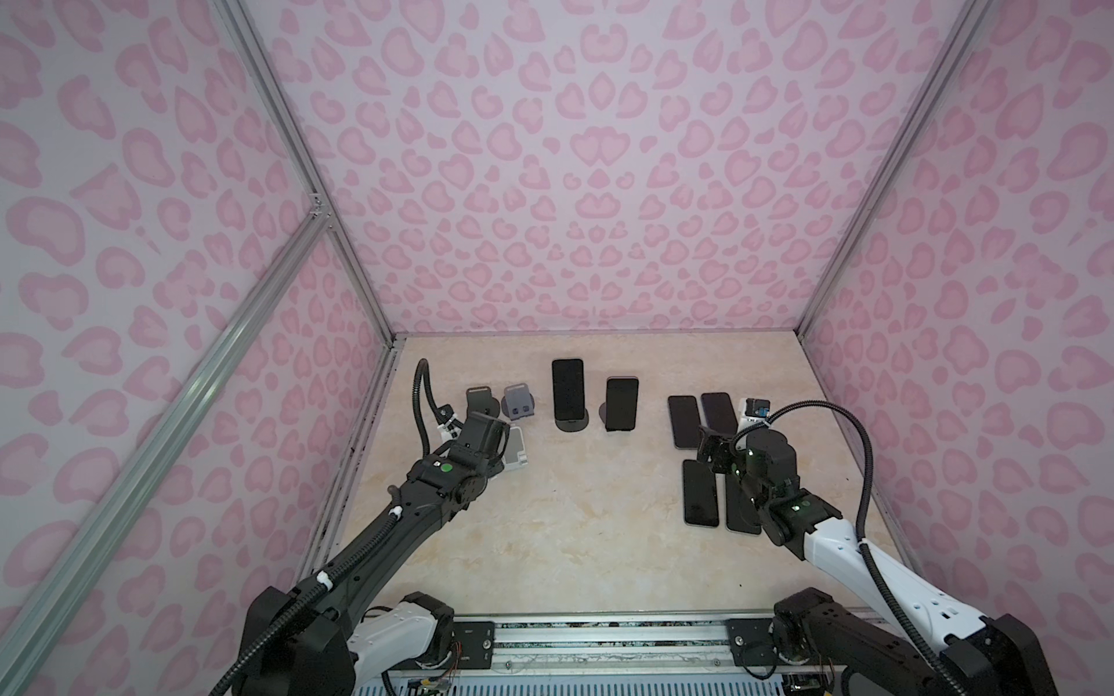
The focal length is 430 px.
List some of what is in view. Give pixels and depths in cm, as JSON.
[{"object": "grey round phone stand", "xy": [517, 402], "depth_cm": 102.8}]
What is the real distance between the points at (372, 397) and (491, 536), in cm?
52.0
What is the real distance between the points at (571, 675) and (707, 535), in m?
0.361
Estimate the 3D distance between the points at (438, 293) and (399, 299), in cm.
11.0
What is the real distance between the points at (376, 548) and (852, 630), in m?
0.615
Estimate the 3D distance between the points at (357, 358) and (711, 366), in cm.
93.0
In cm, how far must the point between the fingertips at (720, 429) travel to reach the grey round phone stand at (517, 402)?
45.8
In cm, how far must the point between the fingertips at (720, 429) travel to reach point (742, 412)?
11.2
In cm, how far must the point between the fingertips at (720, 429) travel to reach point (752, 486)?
18.8
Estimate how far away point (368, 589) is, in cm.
45.3
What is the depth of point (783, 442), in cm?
63.5
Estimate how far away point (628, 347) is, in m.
1.206
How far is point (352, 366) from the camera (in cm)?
109.2
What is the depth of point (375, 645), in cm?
50.9
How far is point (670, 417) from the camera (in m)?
1.045
